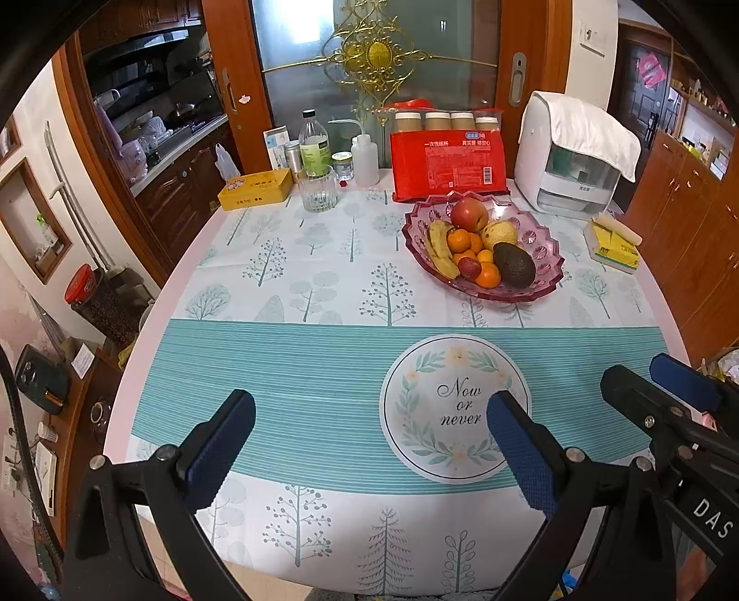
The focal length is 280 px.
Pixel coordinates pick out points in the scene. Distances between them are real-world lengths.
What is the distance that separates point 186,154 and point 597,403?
2013mm

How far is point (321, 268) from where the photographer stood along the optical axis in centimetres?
49.2

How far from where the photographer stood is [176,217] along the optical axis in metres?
1.258

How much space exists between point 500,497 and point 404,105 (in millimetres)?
720

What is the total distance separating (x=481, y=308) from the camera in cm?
42.3

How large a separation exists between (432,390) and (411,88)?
69.8 centimetres

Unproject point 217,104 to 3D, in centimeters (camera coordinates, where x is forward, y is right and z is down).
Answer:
(142.9, -108.9, -151.2)

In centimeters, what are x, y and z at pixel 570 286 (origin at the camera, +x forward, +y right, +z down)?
(43.8, 38.5, -5.1)

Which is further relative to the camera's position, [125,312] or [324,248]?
[125,312]

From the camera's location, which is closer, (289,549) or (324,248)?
(289,549)

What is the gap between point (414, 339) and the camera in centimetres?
39.8

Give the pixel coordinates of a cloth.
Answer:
(589,129)

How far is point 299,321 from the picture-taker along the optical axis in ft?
1.399

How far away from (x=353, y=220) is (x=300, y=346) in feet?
0.990

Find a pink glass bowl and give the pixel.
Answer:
(550, 259)

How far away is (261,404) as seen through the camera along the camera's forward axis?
1.148 ft

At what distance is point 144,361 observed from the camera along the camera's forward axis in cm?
39.4

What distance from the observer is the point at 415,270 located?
1.561 feet

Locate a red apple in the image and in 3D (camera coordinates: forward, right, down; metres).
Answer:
(469, 215), at (0.454, 0.178, -0.171)

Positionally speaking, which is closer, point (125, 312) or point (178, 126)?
point (125, 312)

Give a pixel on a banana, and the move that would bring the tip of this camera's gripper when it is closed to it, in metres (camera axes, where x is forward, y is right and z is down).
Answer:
(439, 249), offset (0.287, 0.110, -0.132)

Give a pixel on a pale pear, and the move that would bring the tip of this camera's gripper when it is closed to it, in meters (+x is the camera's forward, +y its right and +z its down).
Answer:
(499,233), offset (0.294, 0.220, -0.167)

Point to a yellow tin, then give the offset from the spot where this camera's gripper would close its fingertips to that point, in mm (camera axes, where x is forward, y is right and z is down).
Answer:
(257, 189), offset (484, -272, -338)
